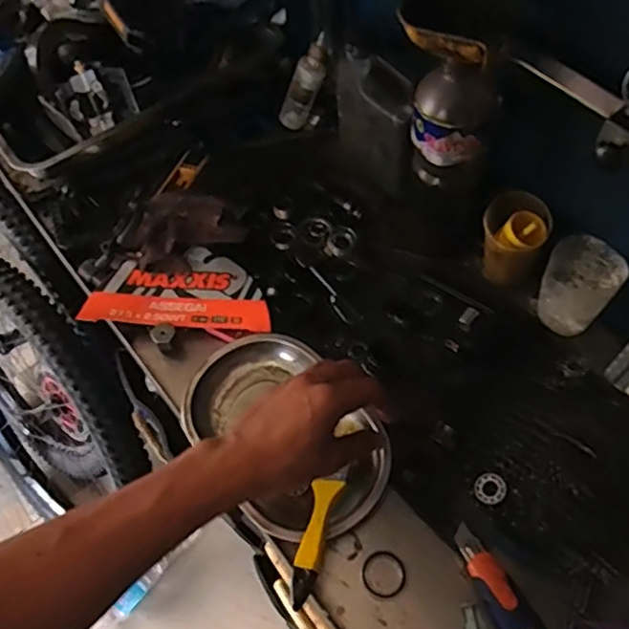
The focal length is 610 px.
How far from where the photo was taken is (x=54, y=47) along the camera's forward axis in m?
0.763

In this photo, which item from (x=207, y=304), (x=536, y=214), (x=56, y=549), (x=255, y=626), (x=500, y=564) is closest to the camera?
(x=56, y=549)

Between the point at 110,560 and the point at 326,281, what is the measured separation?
0.410 m

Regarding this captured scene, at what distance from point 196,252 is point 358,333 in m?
0.212

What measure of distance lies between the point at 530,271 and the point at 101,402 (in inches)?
26.50

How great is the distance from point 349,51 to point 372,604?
56.2 centimetres

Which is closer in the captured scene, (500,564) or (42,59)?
(500,564)

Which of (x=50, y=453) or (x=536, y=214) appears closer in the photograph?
(x=536, y=214)

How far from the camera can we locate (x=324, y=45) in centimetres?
76.3

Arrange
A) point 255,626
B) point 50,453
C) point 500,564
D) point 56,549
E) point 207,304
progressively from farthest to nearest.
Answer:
point 50,453, point 255,626, point 207,304, point 500,564, point 56,549

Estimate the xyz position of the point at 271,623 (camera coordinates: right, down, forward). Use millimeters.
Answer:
(-92, 653, 1296)

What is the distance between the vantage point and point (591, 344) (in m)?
0.644

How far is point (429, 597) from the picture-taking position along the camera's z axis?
0.540 metres

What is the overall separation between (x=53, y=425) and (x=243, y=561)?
0.505 m

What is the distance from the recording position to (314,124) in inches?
33.34

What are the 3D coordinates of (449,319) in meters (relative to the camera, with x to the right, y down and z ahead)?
(0.150, 0.006, 0.680)

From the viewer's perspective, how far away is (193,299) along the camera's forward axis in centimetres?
70.0

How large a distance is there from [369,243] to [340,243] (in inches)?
1.39

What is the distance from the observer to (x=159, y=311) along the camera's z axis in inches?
27.36

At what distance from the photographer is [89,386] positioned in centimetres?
97.2

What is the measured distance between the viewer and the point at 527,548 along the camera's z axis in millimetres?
537

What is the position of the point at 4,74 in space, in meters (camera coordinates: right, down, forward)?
(-0.389, -0.302, 0.771)

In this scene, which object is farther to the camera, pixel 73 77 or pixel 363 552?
pixel 73 77
